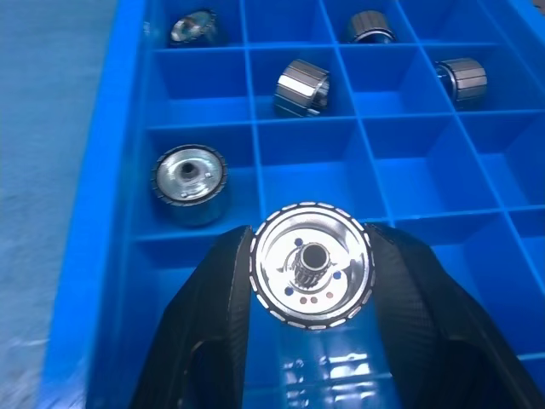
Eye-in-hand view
In camera coordinates, the point at (x=2, y=215) has a depth of 0.181m.
Judging by eye, the point at (x=433, y=191) is 0.188m from the camera.
Judging by eye, the held roller at pixel (x=311, y=276) is 0.094m from the camera.
